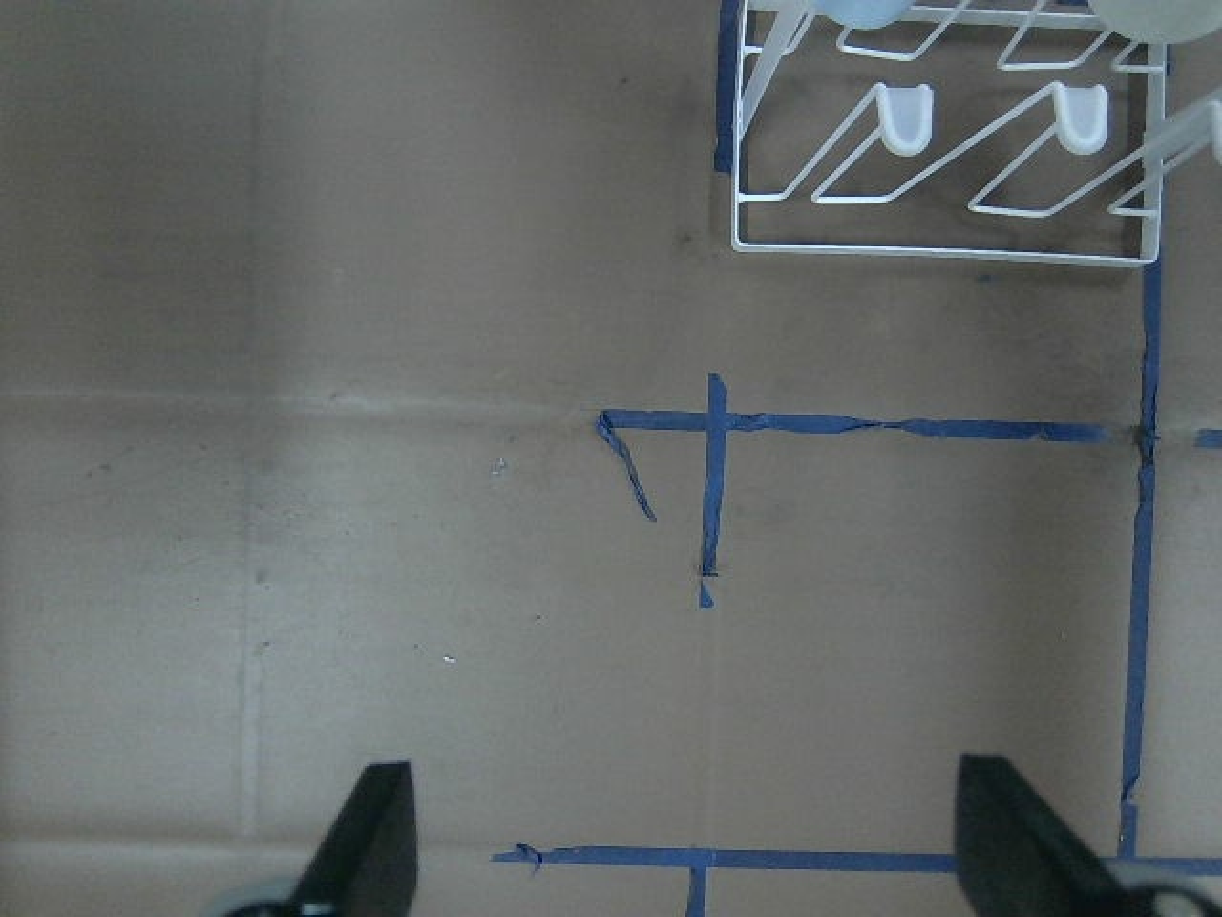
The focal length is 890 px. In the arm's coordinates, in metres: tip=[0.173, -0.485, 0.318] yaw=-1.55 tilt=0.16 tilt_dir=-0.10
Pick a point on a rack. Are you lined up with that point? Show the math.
Rack: pixel (946, 247)
Going straight down, the gripper lands at: (629, 592)
Gap right in the picture ≈ 0.176 m
Gap up in the picture ≈ 0.183 m
Picture right, in the arm's axes = (cos(yaw), sin(yaw)) = (cos(-1.55), sin(-1.55)) = (0.021, -1.000)
Picture up, in the arm's axes = (-sin(yaw), cos(yaw)) = (1.000, 0.021)
Move = gap right × picture right + gap up × picture up = 0.176 × (0.021, -1.000) + 0.183 × (1.000, 0.021) = (0.187, -0.172) m
Target = tip + move = (0.173, -0.485) + (0.187, -0.172) = (0.360, -0.657) m
Length of the move = √(0.187² + (-0.172)²) = 0.254 m
Lined up (within 0.02 m)? 0.254 ≥ 0.02, so no
